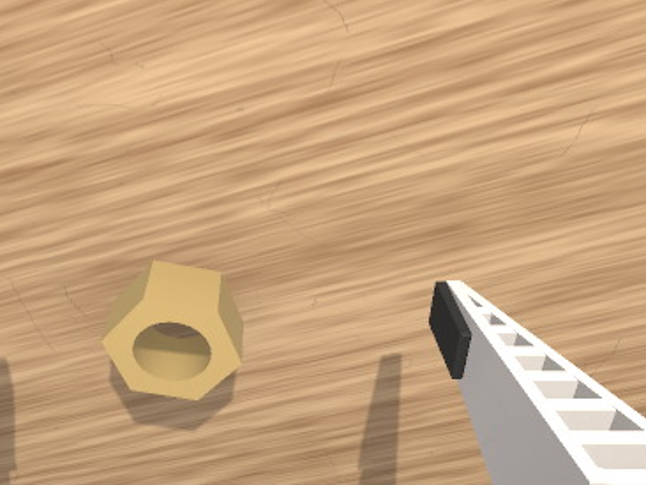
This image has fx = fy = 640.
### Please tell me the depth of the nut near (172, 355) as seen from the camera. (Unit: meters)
0.177 m.

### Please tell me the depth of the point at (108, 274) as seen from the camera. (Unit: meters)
0.169 m.

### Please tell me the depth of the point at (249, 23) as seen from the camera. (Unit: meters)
0.137 m.

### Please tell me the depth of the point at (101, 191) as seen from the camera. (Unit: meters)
0.155 m.

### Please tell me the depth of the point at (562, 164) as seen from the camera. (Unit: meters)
0.162 m.

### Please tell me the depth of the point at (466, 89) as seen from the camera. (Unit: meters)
0.149 m.

